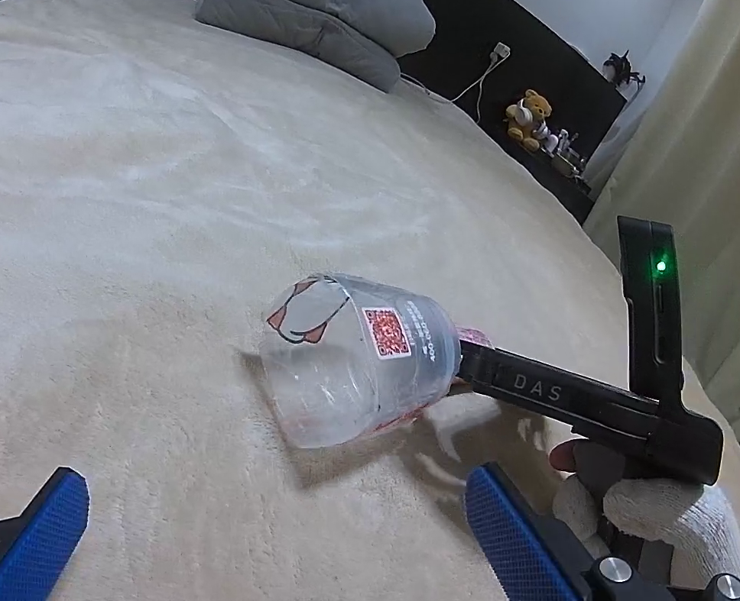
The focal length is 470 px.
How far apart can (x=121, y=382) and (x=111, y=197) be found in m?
0.143

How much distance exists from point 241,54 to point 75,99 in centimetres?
55.9

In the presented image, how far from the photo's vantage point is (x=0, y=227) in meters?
0.186

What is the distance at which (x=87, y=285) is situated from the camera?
192 millimetres

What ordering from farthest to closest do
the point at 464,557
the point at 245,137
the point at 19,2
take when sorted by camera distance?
the point at 19,2
the point at 245,137
the point at 464,557

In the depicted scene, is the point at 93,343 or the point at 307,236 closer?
the point at 93,343

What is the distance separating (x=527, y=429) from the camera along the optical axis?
0.307 meters

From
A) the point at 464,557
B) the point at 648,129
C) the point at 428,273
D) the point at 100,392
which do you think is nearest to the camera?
the point at 100,392

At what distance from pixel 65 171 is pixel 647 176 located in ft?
6.897

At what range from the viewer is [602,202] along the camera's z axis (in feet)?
6.404

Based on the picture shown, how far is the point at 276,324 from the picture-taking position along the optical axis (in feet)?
0.633

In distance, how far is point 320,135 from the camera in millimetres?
559

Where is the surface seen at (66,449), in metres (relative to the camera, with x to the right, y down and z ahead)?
(-0.102, 0.050, 0.130)

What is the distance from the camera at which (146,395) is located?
16.8 centimetres

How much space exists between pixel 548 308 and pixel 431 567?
1.255 feet

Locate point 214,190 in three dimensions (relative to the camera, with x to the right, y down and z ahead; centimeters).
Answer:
(-10.8, -8.0, 31.8)

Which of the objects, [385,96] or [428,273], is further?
[385,96]

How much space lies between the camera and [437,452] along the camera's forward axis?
24.3 centimetres

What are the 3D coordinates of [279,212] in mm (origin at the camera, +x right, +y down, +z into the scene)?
(-65, -65, 339)

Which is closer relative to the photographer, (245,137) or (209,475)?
(209,475)

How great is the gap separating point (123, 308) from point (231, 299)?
0.198 ft

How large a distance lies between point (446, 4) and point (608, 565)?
6.573 feet

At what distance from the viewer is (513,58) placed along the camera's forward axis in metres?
1.819
